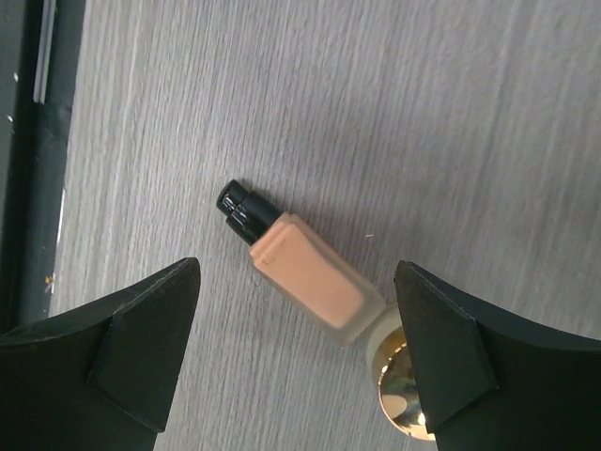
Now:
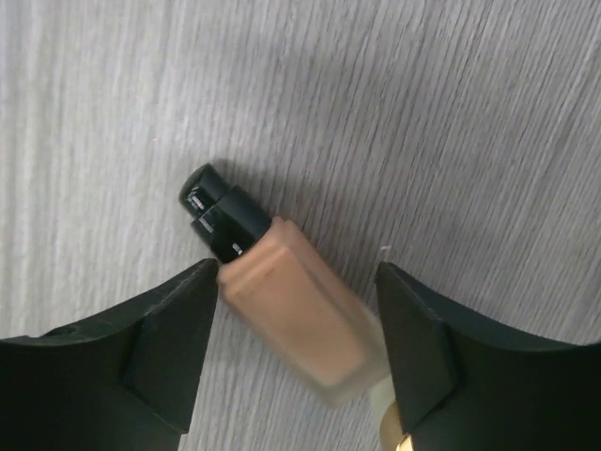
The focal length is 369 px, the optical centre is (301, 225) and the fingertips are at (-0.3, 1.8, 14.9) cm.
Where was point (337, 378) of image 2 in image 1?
[344, 320]
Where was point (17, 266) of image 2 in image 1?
[102, 259]
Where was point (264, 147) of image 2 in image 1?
[278, 165]
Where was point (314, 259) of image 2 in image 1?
[314, 235]
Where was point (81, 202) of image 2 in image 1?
[150, 210]
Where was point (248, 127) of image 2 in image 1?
[267, 152]
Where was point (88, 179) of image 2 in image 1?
[156, 193]
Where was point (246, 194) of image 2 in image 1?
[263, 196]
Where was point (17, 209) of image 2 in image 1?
[106, 217]
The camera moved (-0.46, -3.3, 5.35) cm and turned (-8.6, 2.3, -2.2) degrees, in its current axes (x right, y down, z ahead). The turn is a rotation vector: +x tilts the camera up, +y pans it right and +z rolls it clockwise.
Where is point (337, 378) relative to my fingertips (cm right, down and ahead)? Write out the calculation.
Same point in image 1: (344, 320)
Lens distortion: small
Corrected for the turn = (344, 320) rotated by (8.6, -2.3, 2.2) degrees = (326, 264)
Parallax in y = 264 - 378 = -114 px
Pixels from centre = 264 - 225 = 39 px
Depth = (focal length × move down - pixels from centre × move ahead) / parallax = (369 × (-3.3) - 39 × 5.35) / (-114) = (-1217.7 - 208.65) / (-114) = -1426.35 / (-114) = 12.5 cm
Right of the camera = (x - centre x) × depth / focal length = (337 - 301) × 12.5 / 369 = 1.2 cm
Down from the camera = (y - centre y) × depth / focal length = (378 - 225) × 12.5 / 369 = 5.2 cm
From the fingertips = (right, down, depth) - fingertips = (1.2, 5.2, 12.5) - (-0.3, 1.8, 14.9) = (1.5, 3.4, -2.4) cm
Between the fingers? maybe
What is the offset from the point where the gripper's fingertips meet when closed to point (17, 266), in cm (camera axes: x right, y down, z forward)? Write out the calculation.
Same point in image 1: (102, 259)
Lens distortion: small
Corrected for the turn = (102, 259) rotated by (8.6, -2.3, 2.2) degrees = (83, 196)
Parallax in y = 196 - 266 = -70 px
Pixels from centre = 196 - 225 = -29 px
Depth = (focal length × move down - pixels from centre × move ahead) / parallax = (369 × (-3.3) - (-29) × 5.35) / (-70) = (-1217.7 - (-155.15)) / (-70) = -1062.55 / (-70) = 15.2 cm
Right of the camera ≈ -11.9 cm
Down from the camera ≈ 1.7 cm
From the fingertips = (right, down, depth) - fingertips = (-11.9, 1.7, 15.2) - (-0.3, 1.8, 14.9) = (-11.6, -0.1, 0.3) cm
Between the fingers? no
